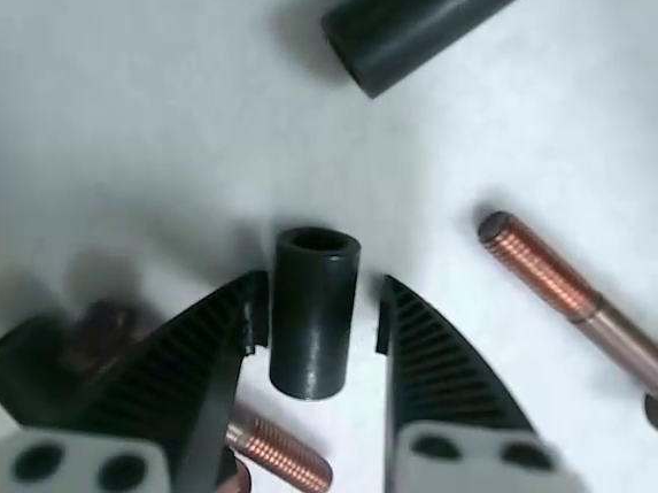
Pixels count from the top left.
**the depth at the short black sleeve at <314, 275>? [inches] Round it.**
It's 4 inches away.

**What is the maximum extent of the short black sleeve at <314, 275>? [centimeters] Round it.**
It's 4 centimeters long.

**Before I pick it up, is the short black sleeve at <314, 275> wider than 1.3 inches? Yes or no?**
No.

